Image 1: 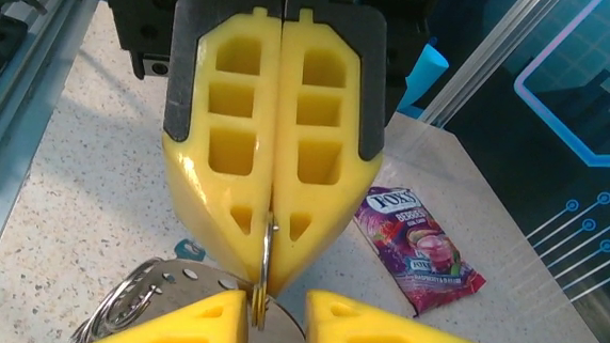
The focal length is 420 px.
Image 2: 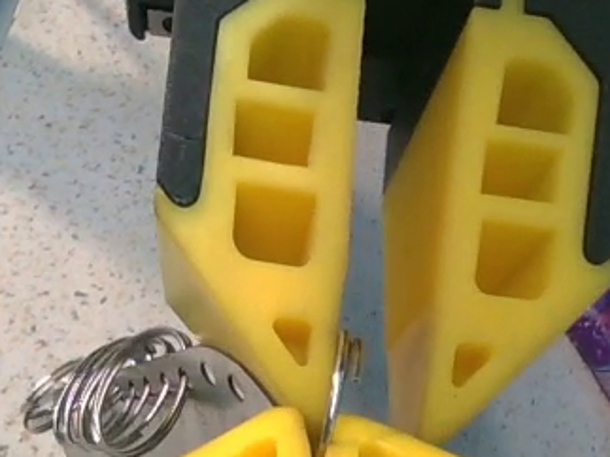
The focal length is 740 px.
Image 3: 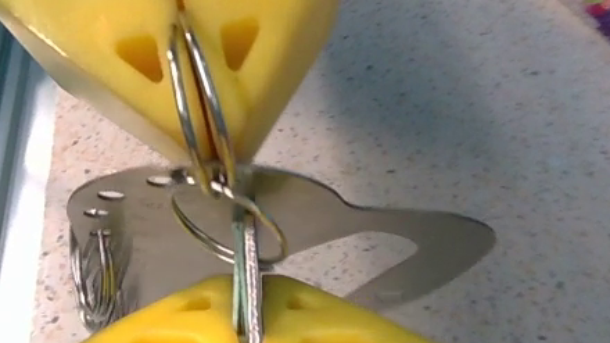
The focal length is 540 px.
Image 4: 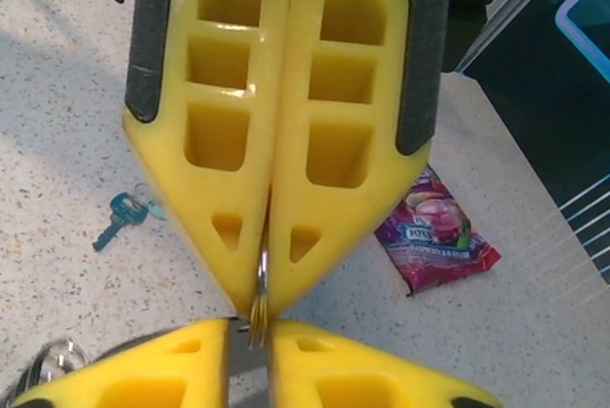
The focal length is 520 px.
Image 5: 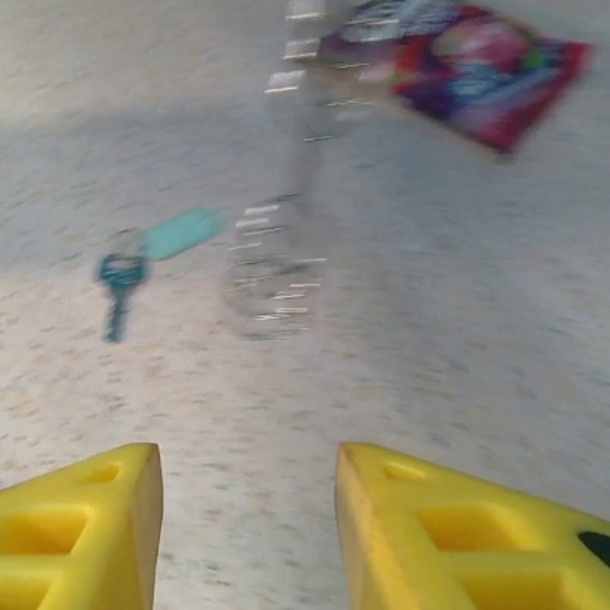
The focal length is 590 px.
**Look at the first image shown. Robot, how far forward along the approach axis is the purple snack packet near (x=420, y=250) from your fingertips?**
The purple snack packet near (x=420, y=250) is 29.5 centimetres ahead.

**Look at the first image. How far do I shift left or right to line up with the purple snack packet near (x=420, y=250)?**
Best guess: 16.2 centimetres to the right.

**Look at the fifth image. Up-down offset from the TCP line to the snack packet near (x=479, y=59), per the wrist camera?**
Shift 1.7 centimetres up to line up.

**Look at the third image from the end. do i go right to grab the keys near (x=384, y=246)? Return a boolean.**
True

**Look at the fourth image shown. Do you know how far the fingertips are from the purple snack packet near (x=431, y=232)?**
Something like 39.4 centimetres.

